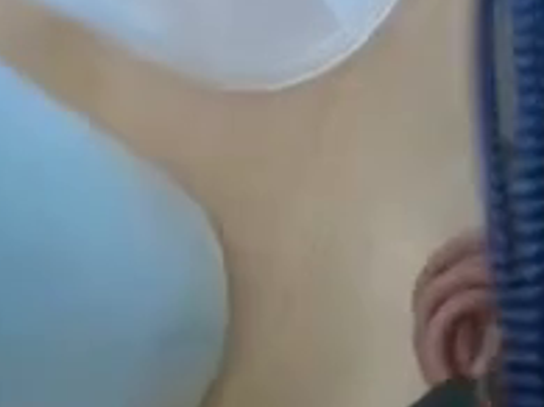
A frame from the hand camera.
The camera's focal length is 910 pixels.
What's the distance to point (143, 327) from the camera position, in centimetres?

11.9 centimetres

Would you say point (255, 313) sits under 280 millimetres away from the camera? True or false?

True

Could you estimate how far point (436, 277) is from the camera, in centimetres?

12.4 centimetres

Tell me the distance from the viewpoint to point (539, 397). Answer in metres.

0.094 metres

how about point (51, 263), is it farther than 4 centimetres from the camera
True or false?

True

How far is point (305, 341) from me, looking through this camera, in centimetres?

13.2 centimetres

